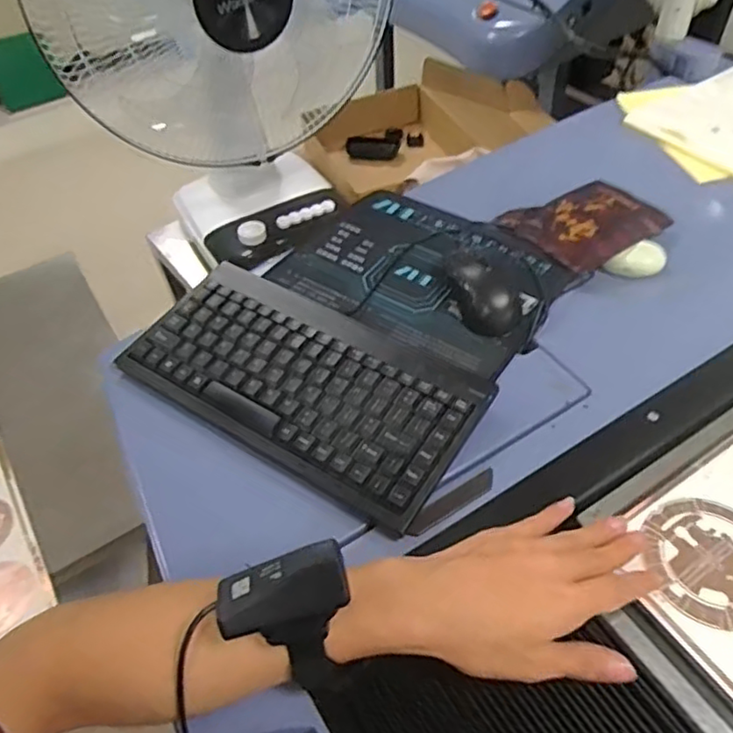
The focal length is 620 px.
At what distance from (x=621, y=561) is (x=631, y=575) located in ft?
0.035

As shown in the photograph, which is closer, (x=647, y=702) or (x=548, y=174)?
(x=647, y=702)

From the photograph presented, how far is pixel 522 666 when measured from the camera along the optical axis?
35.3 centimetres

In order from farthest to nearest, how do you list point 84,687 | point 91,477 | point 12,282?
1. point 12,282
2. point 91,477
3. point 84,687

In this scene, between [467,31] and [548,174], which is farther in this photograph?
[467,31]

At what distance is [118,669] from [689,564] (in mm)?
366

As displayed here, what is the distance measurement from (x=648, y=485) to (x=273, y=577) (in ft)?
0.951

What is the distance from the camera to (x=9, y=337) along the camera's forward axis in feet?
3.387

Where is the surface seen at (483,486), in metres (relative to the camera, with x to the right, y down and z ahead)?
(0.088, 0.090, 0.469)

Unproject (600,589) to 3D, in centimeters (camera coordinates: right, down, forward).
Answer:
(14.2, 13.6, 38.0)

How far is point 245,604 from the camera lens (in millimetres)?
324

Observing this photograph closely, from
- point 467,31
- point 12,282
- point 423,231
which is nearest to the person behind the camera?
point 423,231

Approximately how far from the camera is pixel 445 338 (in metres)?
0.566

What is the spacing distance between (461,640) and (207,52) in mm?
840

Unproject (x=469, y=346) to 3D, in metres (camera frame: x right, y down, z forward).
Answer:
(0.092, -0.018, 0.558)

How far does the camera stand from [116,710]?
1.146 ft

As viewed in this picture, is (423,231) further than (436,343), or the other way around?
(423,231)

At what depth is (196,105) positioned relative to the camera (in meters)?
0.922

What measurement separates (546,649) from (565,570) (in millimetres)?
48

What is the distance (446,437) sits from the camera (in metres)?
0.468

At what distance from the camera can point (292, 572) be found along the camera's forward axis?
0.325 meters

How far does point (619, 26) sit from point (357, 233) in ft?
3.926

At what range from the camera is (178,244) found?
1.132 meters
